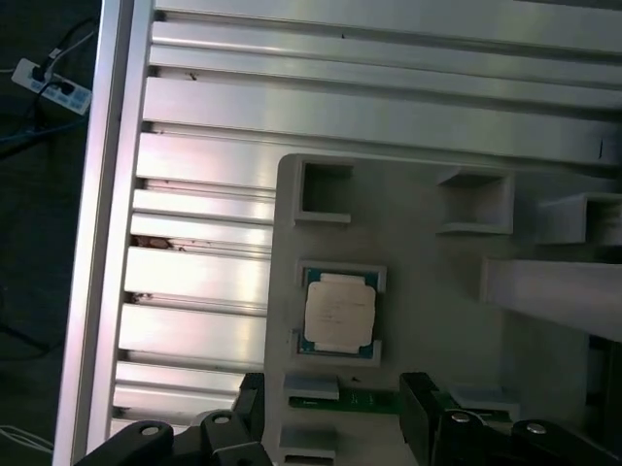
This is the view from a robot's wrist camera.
camera range to the spot at pixel (281, 296): 10 in.
d(the grey holder located at (427, 291), the slatted desk located at (204, 271)): 6 in.
camera depth of the slatted desk located at (204, 271): 10 in.
estimated depth of the grey holder located at (427, 291): 10 in.
range the spot at pixel (247, 172) to the spot at pixel (315, 201): 2 in.
the spot at pixel (164, 402) distance from lens: 10 in.
